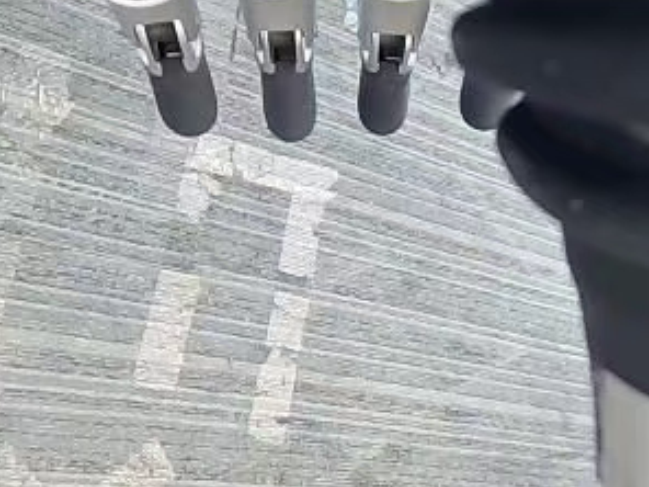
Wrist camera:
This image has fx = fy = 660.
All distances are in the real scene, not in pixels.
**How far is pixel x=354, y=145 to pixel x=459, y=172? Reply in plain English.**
The distance of pixel x=354, y=145 from pixel x=459, y=172 is about 152 mm.

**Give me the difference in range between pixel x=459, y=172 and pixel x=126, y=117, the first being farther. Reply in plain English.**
Along the optical axis, pixel x=459, y=172 lies beyond pixel x=126, y=117 by 170 mm.

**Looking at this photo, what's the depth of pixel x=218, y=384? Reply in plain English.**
The photo places pixel x=218, y=384 at a depth of 665 mm.

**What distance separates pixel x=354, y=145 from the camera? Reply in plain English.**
In this image, the depth of pixel x=354, y=145 is roughly 744 mm.

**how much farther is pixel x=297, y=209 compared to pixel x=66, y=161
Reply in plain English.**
The depth offset of pixel x=297, y=209 relative to pixel x=66, y=161 is 101 mm.

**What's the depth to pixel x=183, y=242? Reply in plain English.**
In camera coordinates, pixel x=183, y=242 has a depth of 661 mm.

